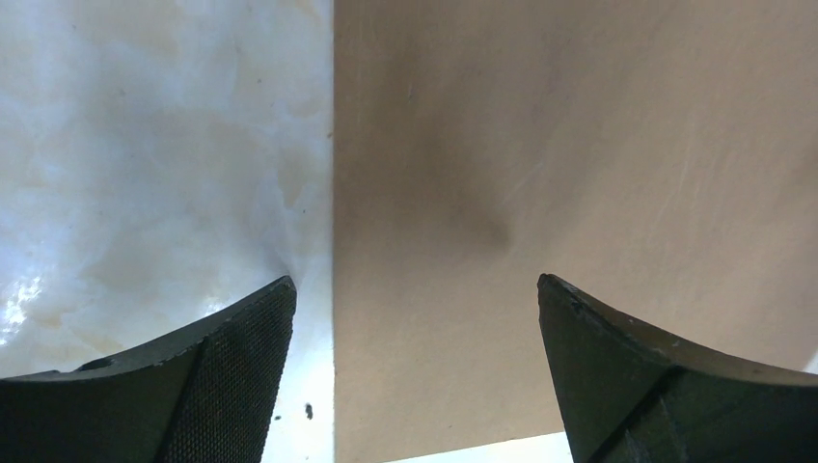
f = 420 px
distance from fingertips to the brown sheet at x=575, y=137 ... 7.7 cm
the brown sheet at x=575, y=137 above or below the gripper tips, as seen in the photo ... above
